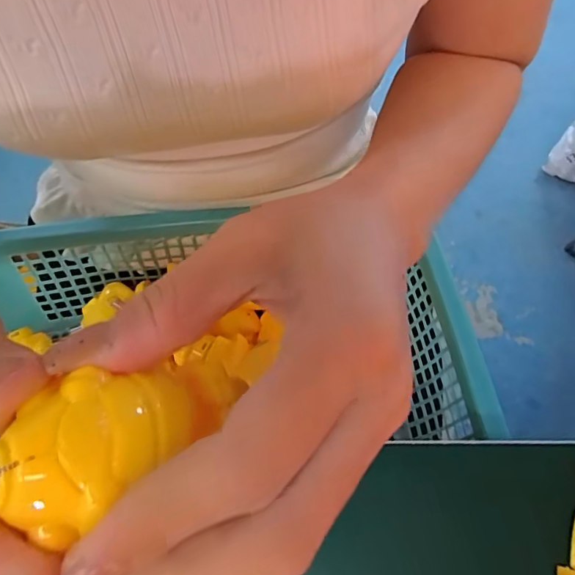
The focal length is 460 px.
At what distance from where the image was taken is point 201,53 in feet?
0.512

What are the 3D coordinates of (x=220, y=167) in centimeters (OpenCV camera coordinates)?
(-4.4, -8.1, 29.5)

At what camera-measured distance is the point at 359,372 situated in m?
0.110

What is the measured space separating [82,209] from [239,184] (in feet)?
0.444

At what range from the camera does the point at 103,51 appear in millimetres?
153

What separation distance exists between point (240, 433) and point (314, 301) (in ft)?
0.118

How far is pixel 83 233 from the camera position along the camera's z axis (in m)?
0.335

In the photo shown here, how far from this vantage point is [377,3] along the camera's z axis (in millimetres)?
145

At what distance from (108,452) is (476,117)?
0.227 metres

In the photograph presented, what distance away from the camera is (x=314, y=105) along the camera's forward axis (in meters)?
0.185

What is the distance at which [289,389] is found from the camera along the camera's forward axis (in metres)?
0.107

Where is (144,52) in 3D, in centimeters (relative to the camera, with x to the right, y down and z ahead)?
(-5.0, -8.4, 15.4)

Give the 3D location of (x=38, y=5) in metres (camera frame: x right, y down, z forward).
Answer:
(-0.079, -0.091, 0.139)

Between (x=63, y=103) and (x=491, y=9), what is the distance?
21.0cm

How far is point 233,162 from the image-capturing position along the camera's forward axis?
29.0 cm

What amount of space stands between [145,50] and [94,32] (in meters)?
0.017

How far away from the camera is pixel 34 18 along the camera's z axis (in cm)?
14.2
